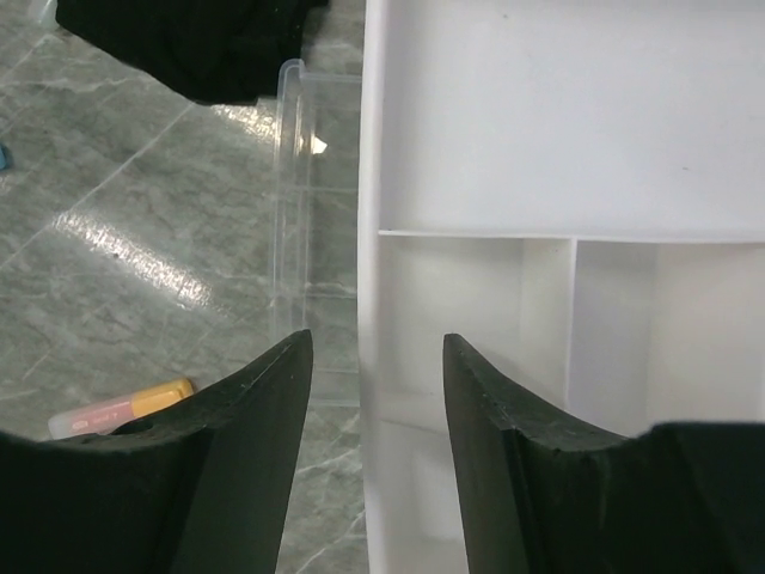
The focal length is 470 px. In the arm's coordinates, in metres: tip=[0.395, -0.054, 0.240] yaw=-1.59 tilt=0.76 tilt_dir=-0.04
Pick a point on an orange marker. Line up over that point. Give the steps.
Orange marker: pixel (102, 417)
Going straight down, the gripper lands at: (375, 341)
Offset right in the picture ≈ -0.225 m
Offset up in the picture ≈ -0.114 m
Picture right, in the arm's axes = (cos(yaw), sin(yaw)) = (cos(-1.59), sin(-1.59)) = (-0.019, -1.000)
Picture up, in the arm's axes = (-sin(yaw), cos(yaw)) = (1.000, -0.019)
Move = offset right × picture right + offset up × picture up = -0.225 × (-0.019, -1.000) + (-0.114) × (1.000, -0.019) = (-0.110, 0.227) m
New position = tip + move = (0.395, -0.054) + (-0.110, 0.227) = (0.285, 0.173) m
Distance to move = √((-0.110)² + 0.227²) = 0.252 m
Lined up to begin with (within 0.02 m)? 0.252 ≥ 0.02, so no
